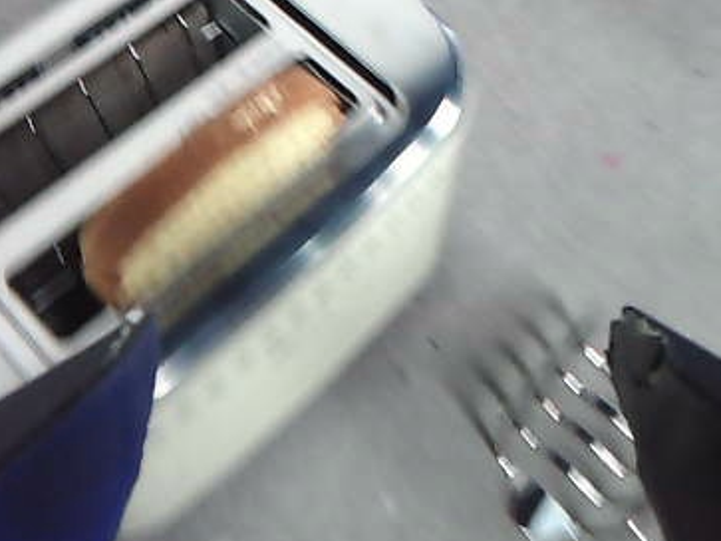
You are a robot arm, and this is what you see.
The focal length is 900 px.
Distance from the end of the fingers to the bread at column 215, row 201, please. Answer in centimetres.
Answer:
about 18.1 centimetres
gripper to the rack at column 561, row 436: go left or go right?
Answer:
right
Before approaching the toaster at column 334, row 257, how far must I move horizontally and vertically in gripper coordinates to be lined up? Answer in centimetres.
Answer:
left by 1.9 centimetres; down by 8.1 centimetres
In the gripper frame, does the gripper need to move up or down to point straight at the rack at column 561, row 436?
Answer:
down
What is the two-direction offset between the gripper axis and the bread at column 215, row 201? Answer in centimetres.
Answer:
left by 5.8 centimetres; down by 4.9 centimetres
